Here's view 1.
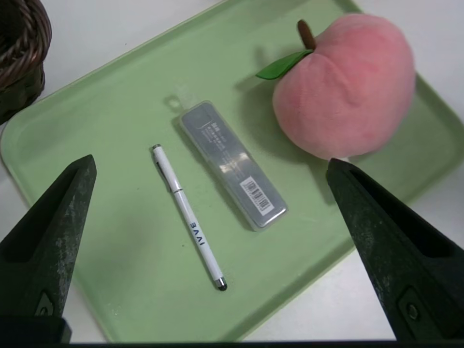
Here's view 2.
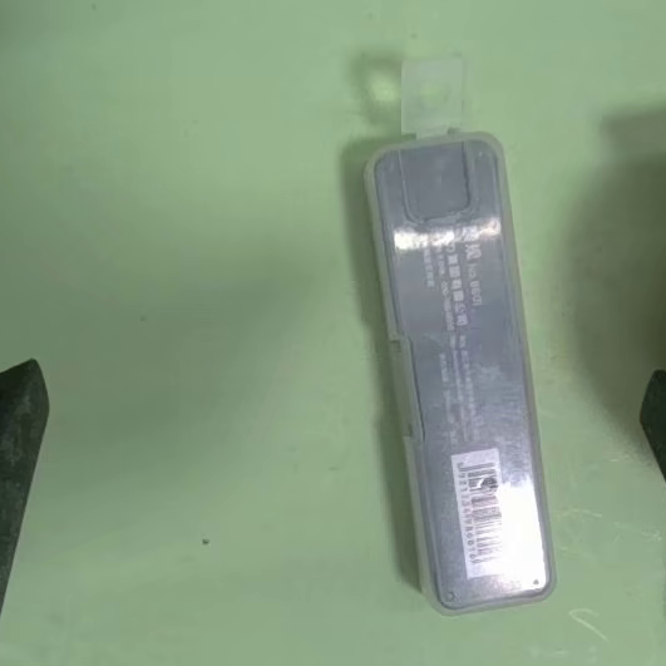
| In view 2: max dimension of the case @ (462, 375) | 0.13m |
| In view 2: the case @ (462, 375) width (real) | 0.04m |
